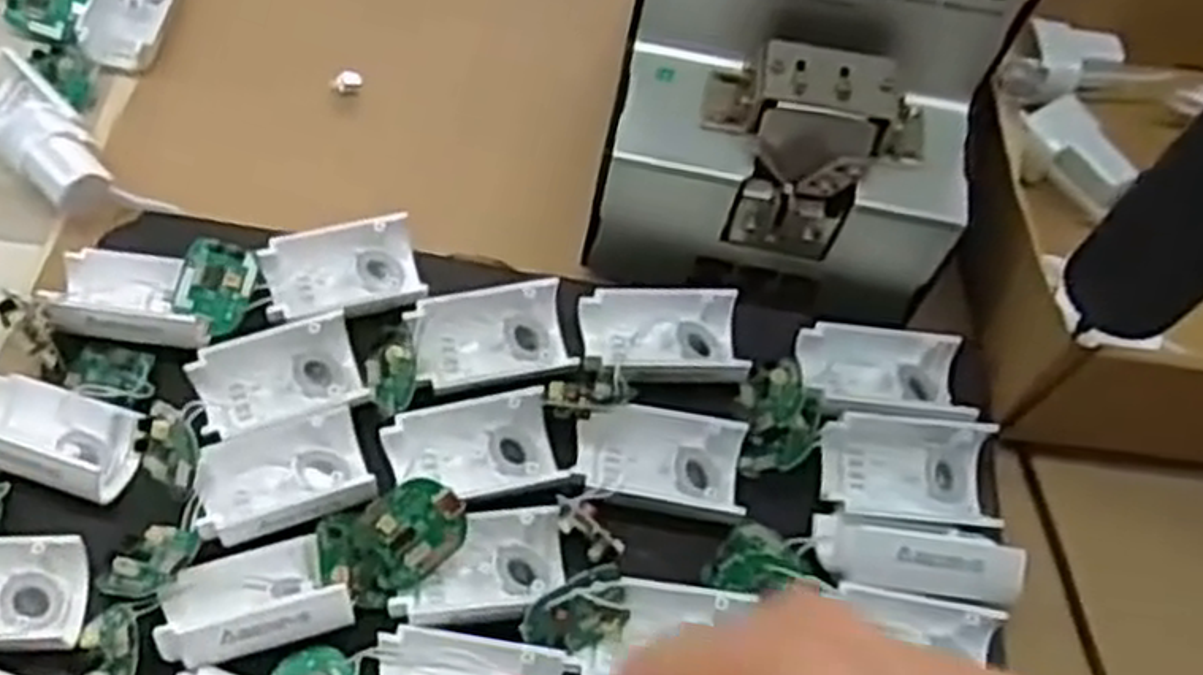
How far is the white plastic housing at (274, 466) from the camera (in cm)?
38.6
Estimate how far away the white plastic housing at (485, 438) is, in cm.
39.1
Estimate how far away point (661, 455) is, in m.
0.388
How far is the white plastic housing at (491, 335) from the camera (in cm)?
41.4
